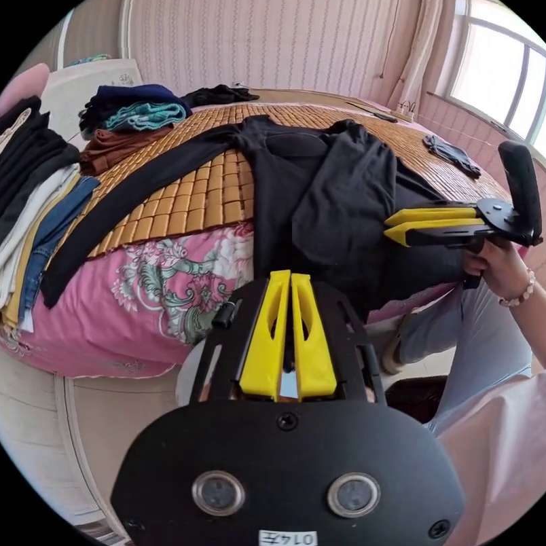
[INFO] lens-to-point at (261, 432) distance: 4 cm
[INFO] distance from camera to the point at (328, 145): 36 cm
[INFO] farther-by the point at (304, 188) vs the point at (204, 238): 4 cm
[INFO] camera depth of the point at (239, 211): 25 cm
[INFO] distance camera to the point at (329, 189): 27 cm
[INFO] camera-to-point at (124, 267) distance: 22 cm
[INFO] the point at (329, 189)–the point at (124, 267) distance: 32 cm
